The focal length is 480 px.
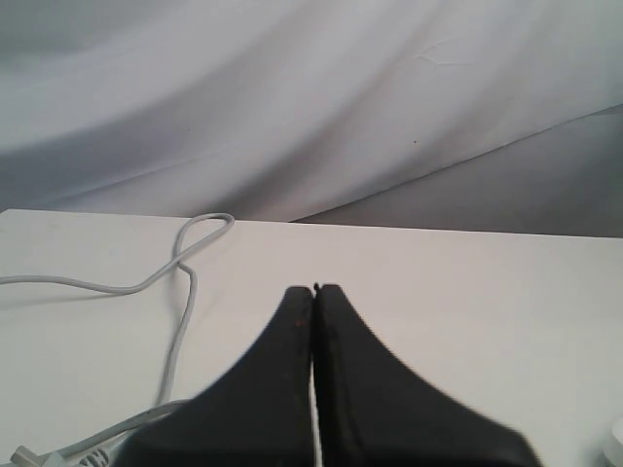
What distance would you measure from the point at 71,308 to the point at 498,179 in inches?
30.49

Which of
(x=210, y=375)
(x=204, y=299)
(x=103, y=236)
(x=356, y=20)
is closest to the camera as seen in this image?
(x=210, y=375)

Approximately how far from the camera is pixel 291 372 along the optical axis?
0.077 m

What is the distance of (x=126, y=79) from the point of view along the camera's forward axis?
86.2 centimetres

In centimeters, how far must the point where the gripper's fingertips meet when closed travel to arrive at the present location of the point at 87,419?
32.6

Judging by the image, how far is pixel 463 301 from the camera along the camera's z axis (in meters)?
0.534

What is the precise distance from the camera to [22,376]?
40.6cm

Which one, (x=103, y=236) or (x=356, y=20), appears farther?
(x=356, y=20)

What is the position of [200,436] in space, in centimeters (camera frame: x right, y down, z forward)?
(-1.3, 2.6, 5.5)

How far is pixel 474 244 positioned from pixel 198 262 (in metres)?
0.372

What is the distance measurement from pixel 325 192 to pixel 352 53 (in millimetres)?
268

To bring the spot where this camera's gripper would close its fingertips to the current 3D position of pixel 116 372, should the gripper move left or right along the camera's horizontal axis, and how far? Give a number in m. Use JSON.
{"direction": "left", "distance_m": 0.168}

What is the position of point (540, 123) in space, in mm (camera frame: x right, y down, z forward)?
(425, -164, 890)

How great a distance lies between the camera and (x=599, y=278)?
0.589 metres

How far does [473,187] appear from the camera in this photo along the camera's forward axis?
947 mm

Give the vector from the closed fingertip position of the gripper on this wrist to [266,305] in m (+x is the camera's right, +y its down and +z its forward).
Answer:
(-0.048, 0.069, 0.392)

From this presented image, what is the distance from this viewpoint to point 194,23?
830 millimetres

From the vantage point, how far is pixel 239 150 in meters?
0.914

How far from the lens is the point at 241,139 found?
0.905 metres

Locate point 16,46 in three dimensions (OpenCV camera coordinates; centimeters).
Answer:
(-51.4, -29.0, 84.7)

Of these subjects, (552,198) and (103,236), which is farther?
(552,198)

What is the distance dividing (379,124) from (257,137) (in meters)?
0.229

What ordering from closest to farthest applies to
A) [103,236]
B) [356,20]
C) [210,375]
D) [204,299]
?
1. [210,375]
2. [204,299]
3. [103,236]
4. [356,20]

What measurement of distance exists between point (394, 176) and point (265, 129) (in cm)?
26.7

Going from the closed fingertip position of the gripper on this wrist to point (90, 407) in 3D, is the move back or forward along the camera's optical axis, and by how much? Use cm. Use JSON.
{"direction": "forward", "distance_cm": 26.0}

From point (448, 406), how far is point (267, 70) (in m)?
0.841

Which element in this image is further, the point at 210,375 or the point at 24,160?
the point at 24,160
